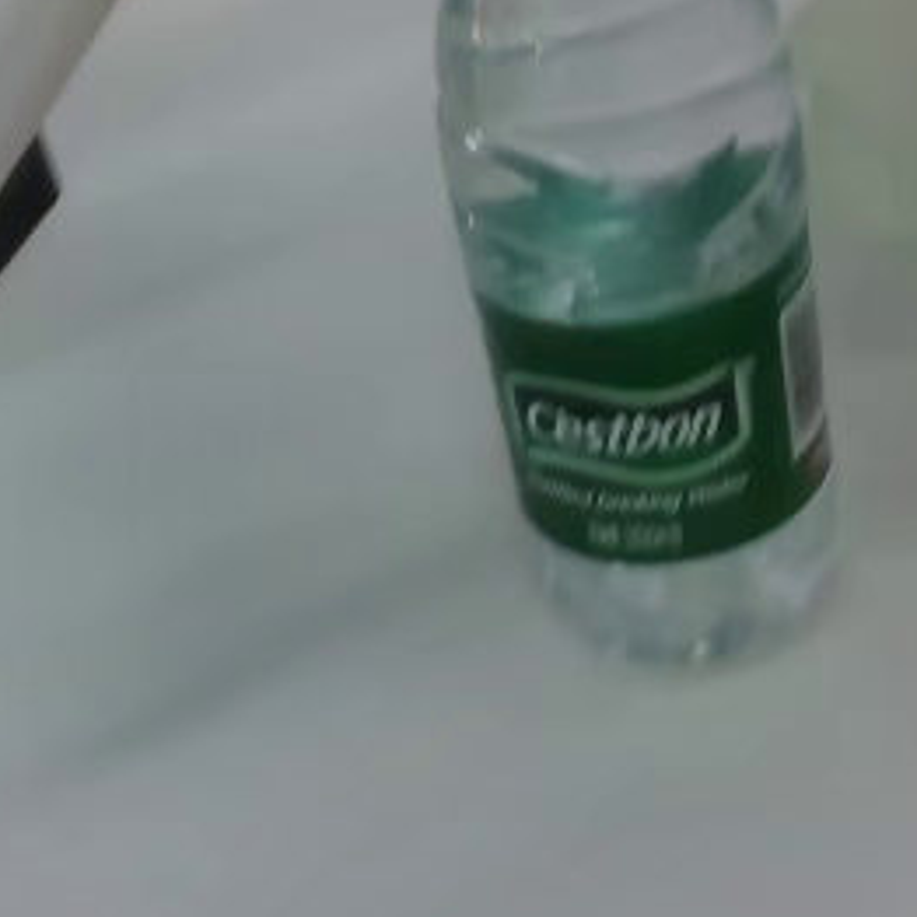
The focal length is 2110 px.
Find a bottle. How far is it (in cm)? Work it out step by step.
Location: (624, 176)
Edge pixels: (453, 194), (802, 162)
Size in pixels = √((802 - 453)² + (194 - 162)²) = 350 px
Physical size ≈ 5.7 cm
Distance from the camera = focal length × physical size / size in pixels = 2110 × 5.7 / 350 = 34.4 cm
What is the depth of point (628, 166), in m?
0.336
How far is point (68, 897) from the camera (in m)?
0.394
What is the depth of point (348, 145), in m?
0.594
